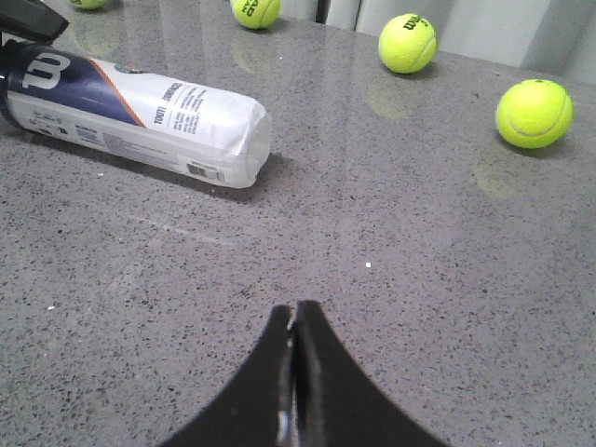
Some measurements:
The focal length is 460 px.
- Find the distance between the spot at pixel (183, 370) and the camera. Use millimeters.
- 262 millimeters.
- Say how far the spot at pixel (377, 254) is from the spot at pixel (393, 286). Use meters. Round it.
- 0.03 meters.
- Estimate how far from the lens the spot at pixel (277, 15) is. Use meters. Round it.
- 0.68 meters.
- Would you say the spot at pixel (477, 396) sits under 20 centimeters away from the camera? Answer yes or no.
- No.
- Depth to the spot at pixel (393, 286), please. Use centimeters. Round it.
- 32 centimeters.
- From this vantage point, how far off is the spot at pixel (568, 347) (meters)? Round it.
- 0.29 meters.
